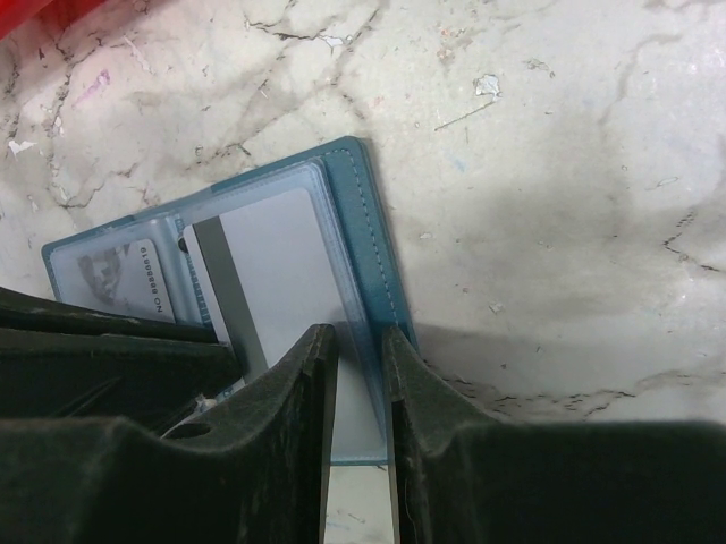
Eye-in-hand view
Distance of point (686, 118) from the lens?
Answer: Maybe 10.9 centimetres.
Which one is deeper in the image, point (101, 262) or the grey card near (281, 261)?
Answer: I think point (101, 262).
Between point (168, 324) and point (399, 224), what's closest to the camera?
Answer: Point (399, 224) is nearer.
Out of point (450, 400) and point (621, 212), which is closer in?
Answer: It looks like point (450, 400) is nearer.
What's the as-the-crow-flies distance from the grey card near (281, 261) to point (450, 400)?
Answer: Roughly 8.8 centimetres in a straight line.
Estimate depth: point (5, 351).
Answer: I'd estimate 13.2 centimetres.
